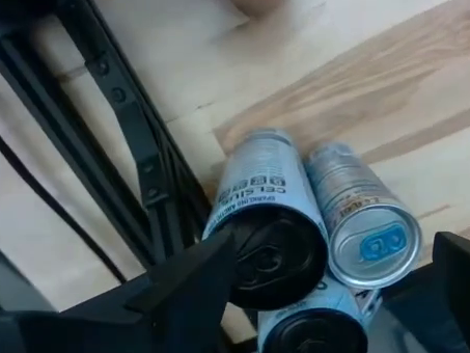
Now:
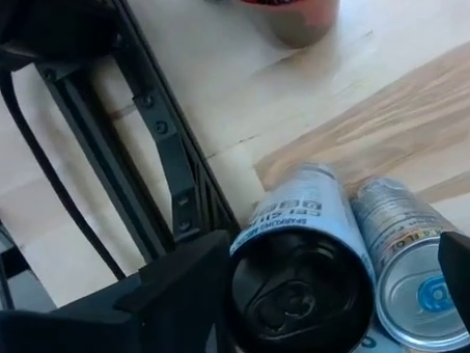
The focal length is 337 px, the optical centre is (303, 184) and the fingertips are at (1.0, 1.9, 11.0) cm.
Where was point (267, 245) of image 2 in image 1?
[244, 219]
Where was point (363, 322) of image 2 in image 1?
[319, 272]
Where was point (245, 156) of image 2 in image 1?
[204, 121]
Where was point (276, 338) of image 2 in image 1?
[251, 288]
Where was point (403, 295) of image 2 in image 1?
[348, 248]
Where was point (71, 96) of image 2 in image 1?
[12, 58]
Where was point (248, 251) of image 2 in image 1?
[228, 225]
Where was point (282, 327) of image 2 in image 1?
[256, 280]
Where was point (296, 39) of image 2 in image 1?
[251, 7]
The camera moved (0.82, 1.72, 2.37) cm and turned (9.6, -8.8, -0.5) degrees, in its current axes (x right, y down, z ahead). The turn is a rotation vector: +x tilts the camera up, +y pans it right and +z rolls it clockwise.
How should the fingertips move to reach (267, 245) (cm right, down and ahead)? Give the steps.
Same point in image 1: (244, 219)
Lens distortion: small
With the camera's turn undone = (244, 219) rotated by (-9.6, 8.8, 0.5) degrees = (295, 276)
Parallax in y = 276 - 245 = 31 px
Pixels from centre = 276 - 184 = 92 px
Depth = (focal length * move down - pixels from centre * move ahead) / parallax = (337 * 1.72 - 92 * 2.37) / 31 = (579.64 - 218.04) / 31 = 361.6 / 31 = 11.7 cm
Right of the camera = (x - centre x) * depth / focal length = (267 - 303) * 11.7 / 337 = -1.2 cm
Down from the camera = (y - centre y) * depth / focal length = (245 - 184) * 11.7 / 337 = 2.1 cm
Offset = (right, down, depth) - fingertips = (-1.2, 2.1, 11.7) - (1.0, 1.9, 11.0) = (-2.2, 0.2, 0.7) cm
Is that point where the fingertips would close? maybe
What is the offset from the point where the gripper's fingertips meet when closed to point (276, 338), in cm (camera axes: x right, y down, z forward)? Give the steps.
Same point in image 1: (251, 288)
Lens distortion: small
With the camera's turn undone = (251, 288) rotated by (-9.6, 8.8, 0.5) degrees = (300, 352)
Parallax in x = 300 - 276 = 24 px
Pixels from centre = 300 - 303 = -3 px
Depth = (focal length * move right - pixels from centre * move ahead) / parallax = (337 * 0.82 - (-3) * 2.37) / 24 = (276.34 - (-7.11)) / 24 = 283.45 / 24 = 11.8 cm
Right of the camera = (x - centre x) * depth / focal length = (276 - 303) * 11.8 / 337 = -0.9 cm
Down from the camera = (y - centre y) * depth / focal length = (338 - 184) * 11.8 / 337 = 5.4 cm
Offset = (right, down, depth) - fingertips = (-0.9, 5.4, 11.8) - (1.0, 1.9, 11.0) = (-1.9, 3.5, 0.8) cm
Is that point where the fingertips would close? no
